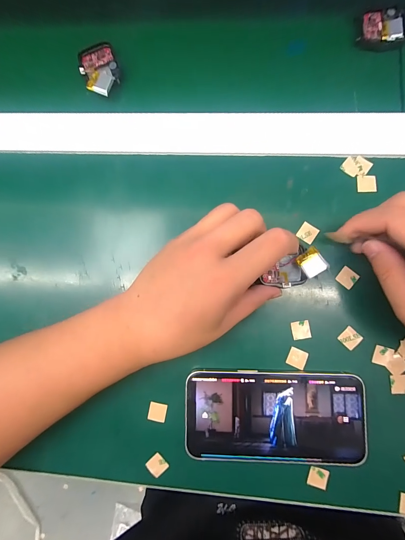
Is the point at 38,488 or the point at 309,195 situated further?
the point at 38,488

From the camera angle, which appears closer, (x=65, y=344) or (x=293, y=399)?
(x=65, y=344)

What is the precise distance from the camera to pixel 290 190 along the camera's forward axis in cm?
24.1

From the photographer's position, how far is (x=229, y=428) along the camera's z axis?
0.725 feet

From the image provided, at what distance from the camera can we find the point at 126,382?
22.7 cm

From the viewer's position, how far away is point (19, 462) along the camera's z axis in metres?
0.223

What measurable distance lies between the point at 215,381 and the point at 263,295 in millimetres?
83

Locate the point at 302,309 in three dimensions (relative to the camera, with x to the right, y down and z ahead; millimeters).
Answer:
(87, 34, 232)

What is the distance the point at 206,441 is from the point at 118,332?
0.121 m

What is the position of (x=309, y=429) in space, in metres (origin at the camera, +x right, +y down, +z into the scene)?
(0.087, 0.130, 0.217)

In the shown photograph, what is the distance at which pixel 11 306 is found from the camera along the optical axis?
0.814ft

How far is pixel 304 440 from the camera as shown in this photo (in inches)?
8.53

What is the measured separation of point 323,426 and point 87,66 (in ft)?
1.289

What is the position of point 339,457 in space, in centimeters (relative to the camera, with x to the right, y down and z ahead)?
(11.0, 15.1, 21.5)

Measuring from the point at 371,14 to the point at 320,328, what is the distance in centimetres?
29.3

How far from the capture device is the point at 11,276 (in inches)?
10.07

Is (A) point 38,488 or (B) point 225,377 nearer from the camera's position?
(B) point 225,377

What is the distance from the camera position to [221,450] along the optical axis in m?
0.220

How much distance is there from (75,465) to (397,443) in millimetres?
276

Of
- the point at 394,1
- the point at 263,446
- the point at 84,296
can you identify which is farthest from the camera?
the point at 394,1

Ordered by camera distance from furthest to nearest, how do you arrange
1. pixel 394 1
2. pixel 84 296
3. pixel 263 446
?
1. pixel 394 1
2. pixel 84 296
3. pixel 263 446

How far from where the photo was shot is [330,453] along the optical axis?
0.215 metres

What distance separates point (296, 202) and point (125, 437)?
0.258 meters
